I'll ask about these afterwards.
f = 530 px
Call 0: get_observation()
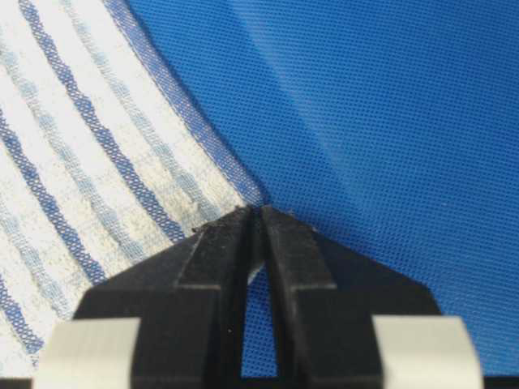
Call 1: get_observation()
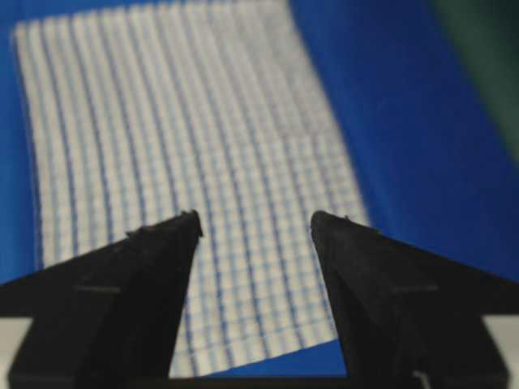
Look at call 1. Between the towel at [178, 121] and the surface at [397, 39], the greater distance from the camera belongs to the surface at [397, 39].
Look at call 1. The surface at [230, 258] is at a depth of 41.7 centimeters.
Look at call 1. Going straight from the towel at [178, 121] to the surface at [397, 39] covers 25.2 centimeters.
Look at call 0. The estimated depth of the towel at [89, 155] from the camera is 15.1 centimeters.
